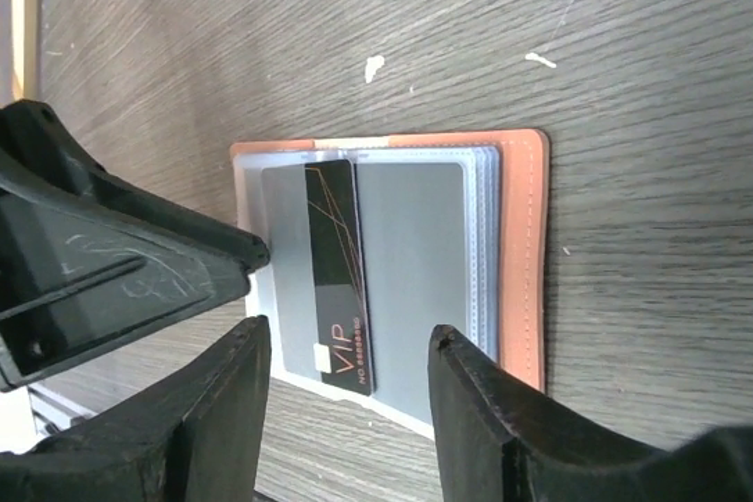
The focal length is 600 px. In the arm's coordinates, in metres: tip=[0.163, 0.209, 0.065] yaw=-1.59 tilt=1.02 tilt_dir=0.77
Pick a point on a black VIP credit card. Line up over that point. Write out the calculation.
Black VIP credit card: at (334, 243)
Where the gripper would land: (466, 302)
Gap right in the image ≈ -0.057 m
Gap up in the image ≈ 0.010 m
Image right, in the arm's axes = (cos(yaw), sin(yaw)) = (cos(-1.59), sin(-1.59)) = (-0.019, -1.000)
Image up, in the arm's axes = (-sin(yaw), cos(yaw)) = (1.000, -0.019)
Move = gap right × image right + gap up × image up = -0.057 × (-0.019, -1.000) + 0.010 × (1.000, -0.019) = (0.011, 0.057) m
New position = tip + move = (0.163, 0.209) + (0.011, 0.057) = (0.174, 0.266) m
Distance to move = √(0.011² + 0.057²) = 0.058 m
Already lined up (within 0.02 m)? 0.058 ≥ 0.02, so no
